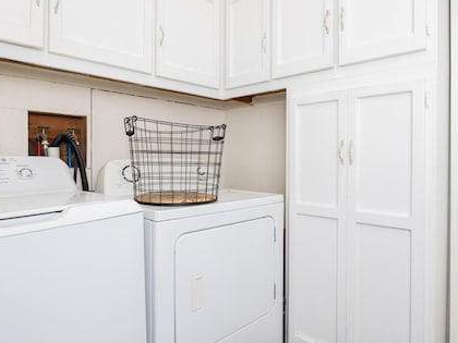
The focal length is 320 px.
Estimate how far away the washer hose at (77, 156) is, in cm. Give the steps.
Edges: (52, 139), (89, 190)
Real size ≈ 31.9 cm
Apparent size = sqrt((89 - 52)^2 + (190 - 139)^2) = 63 px
Distance from the camera = focal length * real size / apparent size = 320 * 31.9 / 63 = 162.0 cm
